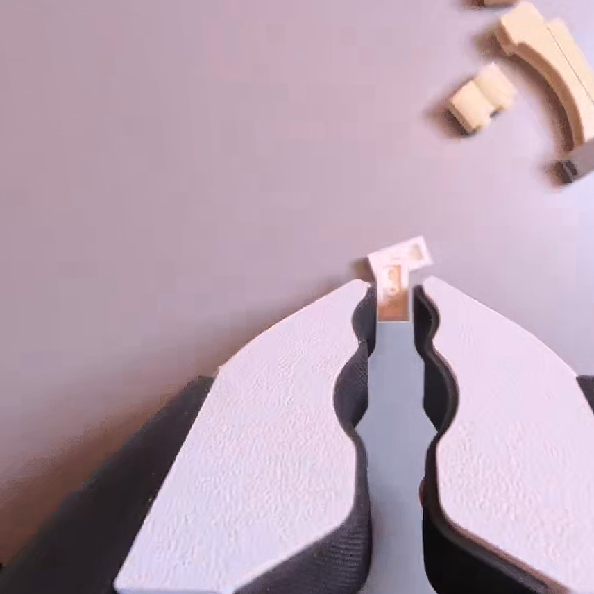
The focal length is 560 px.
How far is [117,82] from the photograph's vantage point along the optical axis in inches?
6.48

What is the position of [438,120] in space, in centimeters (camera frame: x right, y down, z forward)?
(4.1, -5.0, 15.5)

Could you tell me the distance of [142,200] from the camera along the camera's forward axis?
6.46 inches

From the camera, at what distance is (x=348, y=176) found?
158 millimetres

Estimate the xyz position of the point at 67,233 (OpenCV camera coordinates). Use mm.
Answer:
(-60, -17, 166)

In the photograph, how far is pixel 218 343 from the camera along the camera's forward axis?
0.532 ft

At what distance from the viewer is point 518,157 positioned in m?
0.153

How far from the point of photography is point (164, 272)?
164 millimetres

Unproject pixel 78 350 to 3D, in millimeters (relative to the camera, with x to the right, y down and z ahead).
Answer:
(-58, 15, 166)

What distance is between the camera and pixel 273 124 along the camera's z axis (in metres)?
0.160

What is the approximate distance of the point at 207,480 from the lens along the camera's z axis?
0.079 meters

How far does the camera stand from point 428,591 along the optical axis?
0.156 metres
